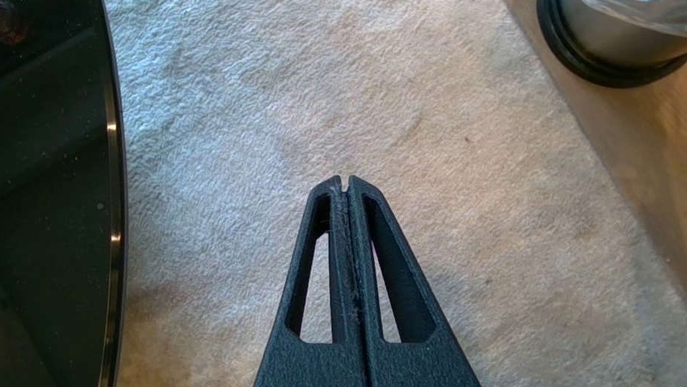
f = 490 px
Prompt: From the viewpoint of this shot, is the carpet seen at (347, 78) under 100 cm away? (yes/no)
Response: Yes.

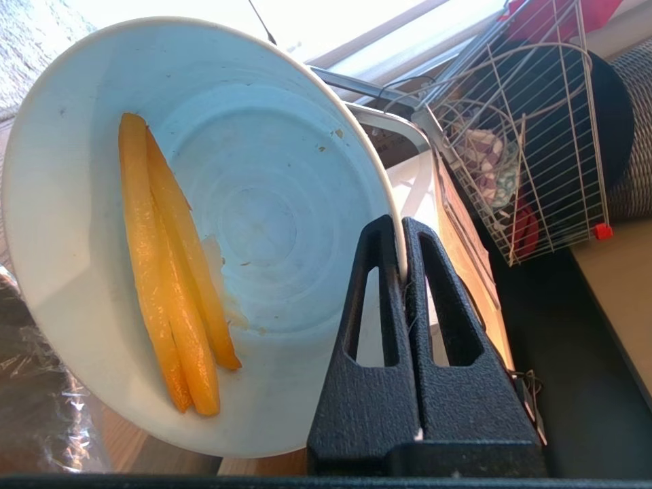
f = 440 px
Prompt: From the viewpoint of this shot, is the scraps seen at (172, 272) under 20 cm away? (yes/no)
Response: Yes.

